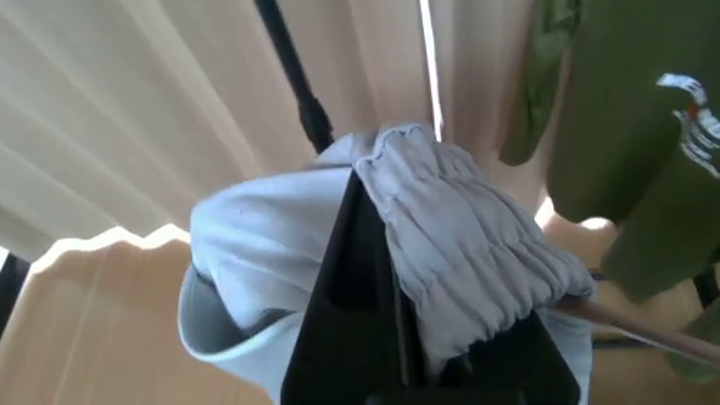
Question: depth of the spot at pixel (704, 134)
[A] 13 cm
[B] 95 cm
[C] 49 cm
[D] 26 cm
Answer: C

Question: Please tell me the depth of the spot at pixel (114, 259) as seen from the camera.
[A] 163 cm
[B] 73 cm
[C] 242 cm
[D] 109 cm
Answer: A

Question: camera to the spot at pixel (145, 272) distance pls
[A] 52 cm
[B] 157 cm
[C] 90 cm
Answer: B

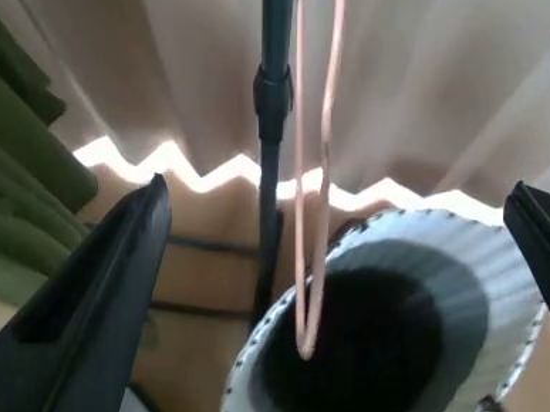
Question: depth of the spot at pixel (510, 303)
[A] 40 cm
[B] 78 cm
Answer: B

Question: Please tell me the depth of the spot at pixel (215, 398) as seen from the camera.
[A] 210 cm
[B] 101 cm
[C] 920 cm
[D] 440 cm
Answer: B

Question: camera to the spot at pixel (481, 333) distance pls
[A] 117 cm
[B] 165 cm
[C] 59 cm
[D] 83 cm
Answer: D

